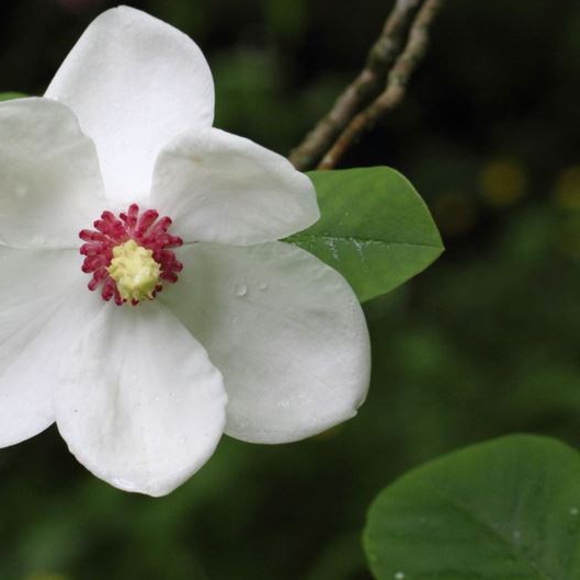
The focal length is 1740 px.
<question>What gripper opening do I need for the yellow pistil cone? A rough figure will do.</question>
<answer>0.01 m.</answer>
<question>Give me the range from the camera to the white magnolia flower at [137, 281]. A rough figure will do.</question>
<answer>0.31 m.</answer>
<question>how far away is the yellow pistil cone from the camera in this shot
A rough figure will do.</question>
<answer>0.31 m.</answer>
